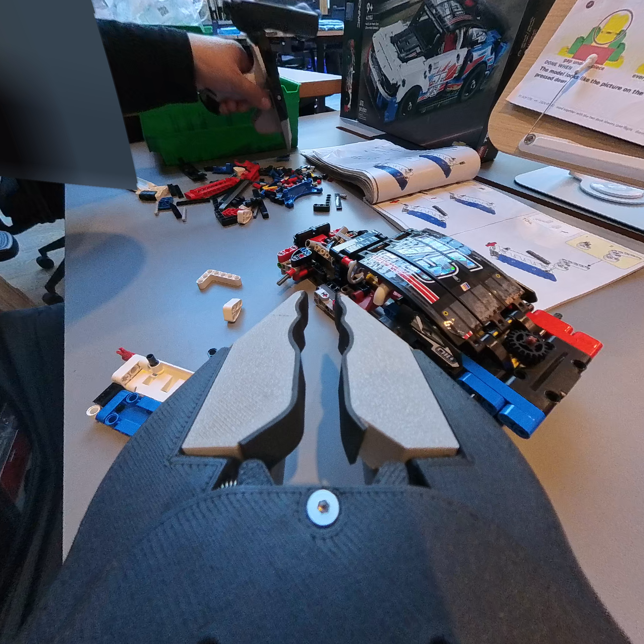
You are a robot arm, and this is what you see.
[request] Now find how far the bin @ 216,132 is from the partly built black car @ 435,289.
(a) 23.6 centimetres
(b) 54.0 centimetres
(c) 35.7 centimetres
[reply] (b)
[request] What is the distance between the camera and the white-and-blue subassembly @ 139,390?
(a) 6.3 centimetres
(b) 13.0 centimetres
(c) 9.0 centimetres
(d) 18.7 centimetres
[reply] (d)
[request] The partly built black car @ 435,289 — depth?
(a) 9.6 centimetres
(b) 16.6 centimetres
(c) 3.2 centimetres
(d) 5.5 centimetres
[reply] (b)
